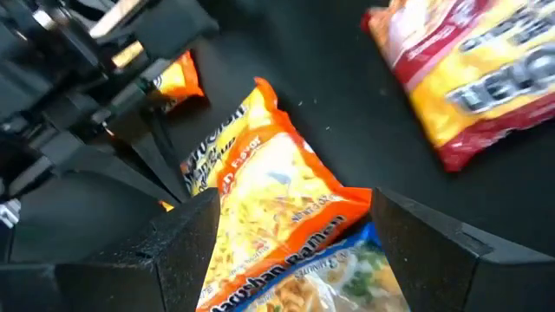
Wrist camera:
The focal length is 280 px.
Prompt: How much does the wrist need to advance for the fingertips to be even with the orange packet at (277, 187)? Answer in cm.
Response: 4.0

